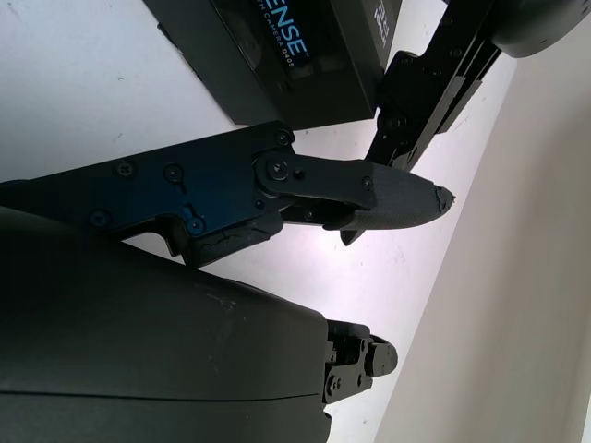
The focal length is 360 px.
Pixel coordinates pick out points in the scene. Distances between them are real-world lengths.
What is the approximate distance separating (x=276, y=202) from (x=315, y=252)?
0.212 meters

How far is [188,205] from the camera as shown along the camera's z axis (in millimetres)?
77

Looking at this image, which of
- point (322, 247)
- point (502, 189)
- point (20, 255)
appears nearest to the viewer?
point (20, 255)

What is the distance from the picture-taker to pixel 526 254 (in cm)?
64.0

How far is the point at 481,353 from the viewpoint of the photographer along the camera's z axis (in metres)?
0.608

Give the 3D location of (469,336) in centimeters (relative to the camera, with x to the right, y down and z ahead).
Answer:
(28.3, 19.5, 61.5)

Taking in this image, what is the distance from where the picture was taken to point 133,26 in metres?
0.144

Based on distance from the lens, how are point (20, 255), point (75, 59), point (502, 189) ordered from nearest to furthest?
1. point (20, 255)
2. point (75, 59)
3. point (502, 189)

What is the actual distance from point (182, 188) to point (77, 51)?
0.308ft

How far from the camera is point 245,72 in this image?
15.5 cm

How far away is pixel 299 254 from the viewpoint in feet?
0.921

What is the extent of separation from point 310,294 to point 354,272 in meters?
0.077

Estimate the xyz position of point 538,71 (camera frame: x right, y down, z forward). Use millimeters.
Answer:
(457, -293, 697)

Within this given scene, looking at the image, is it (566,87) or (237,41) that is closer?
(237,41)

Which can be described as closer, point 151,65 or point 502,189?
point 151,65

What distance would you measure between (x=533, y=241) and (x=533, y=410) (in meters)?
0.279

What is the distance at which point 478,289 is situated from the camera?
63.3 cm

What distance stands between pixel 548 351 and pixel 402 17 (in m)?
0.580

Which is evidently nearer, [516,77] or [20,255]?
[20,255]

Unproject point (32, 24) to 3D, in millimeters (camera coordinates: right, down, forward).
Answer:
(-88, -64, 117)

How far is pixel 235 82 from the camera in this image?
0.539 ft

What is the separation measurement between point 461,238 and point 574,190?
22.1 centimetres

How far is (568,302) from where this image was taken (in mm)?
614
